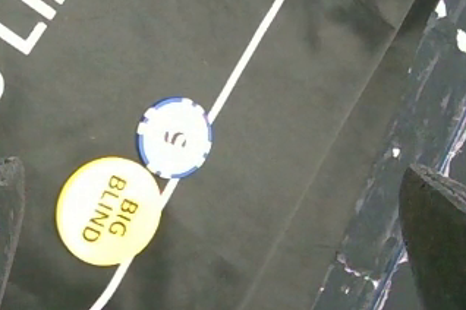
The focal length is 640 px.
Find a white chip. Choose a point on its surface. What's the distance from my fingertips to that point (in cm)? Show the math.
Where the fingertips would meet: at (208, 175), depth ≈ 14.9 cm
White chip: at (176, 129), depth ≈ 31.2 cm
Ahead = object depth - fingertip depth = 31.2 - 14.9 = 16.3 cm
Right of the fingertips ≈ -1.8 cm
Down from the fingertips ≈ -0.3 cm
Straight-line distance = √(ahead² + right² + down²) = √(16.3² + (-1.8)² + (-0.3)²) = 16.4 cm
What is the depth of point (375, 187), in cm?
38.7
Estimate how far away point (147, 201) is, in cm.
30.6
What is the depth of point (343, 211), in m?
0.374
